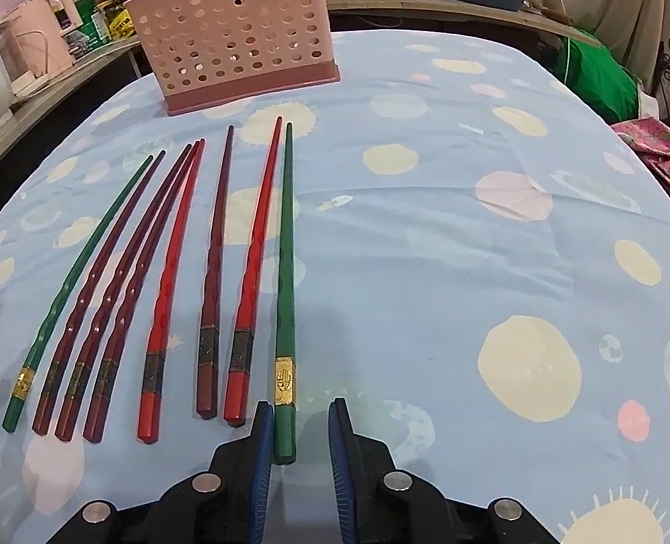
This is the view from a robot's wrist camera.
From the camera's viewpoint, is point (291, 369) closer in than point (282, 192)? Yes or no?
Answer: yes
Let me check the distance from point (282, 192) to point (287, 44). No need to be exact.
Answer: approximately 19 cm
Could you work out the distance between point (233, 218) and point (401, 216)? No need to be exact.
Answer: approximately 9 cm
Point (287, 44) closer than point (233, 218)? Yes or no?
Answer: no
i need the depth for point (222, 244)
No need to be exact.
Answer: approximately 19 cm
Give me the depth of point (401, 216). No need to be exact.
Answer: approximately 19 cm
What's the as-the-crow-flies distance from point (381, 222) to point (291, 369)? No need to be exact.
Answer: approximately 9 cm
